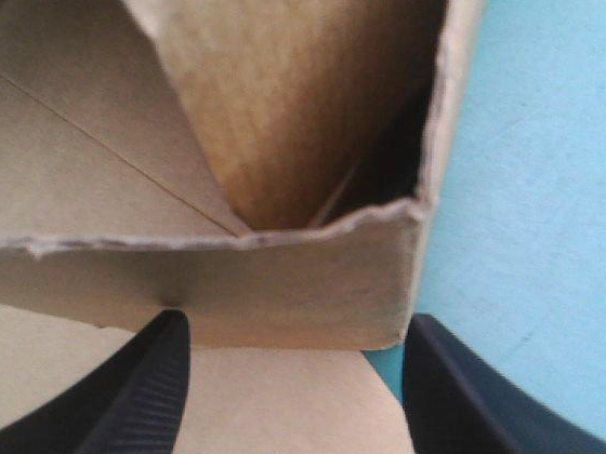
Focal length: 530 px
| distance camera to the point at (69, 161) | 11 inches |
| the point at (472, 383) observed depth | 4 inches |
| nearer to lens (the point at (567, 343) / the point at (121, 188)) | The point at (567, 343) |
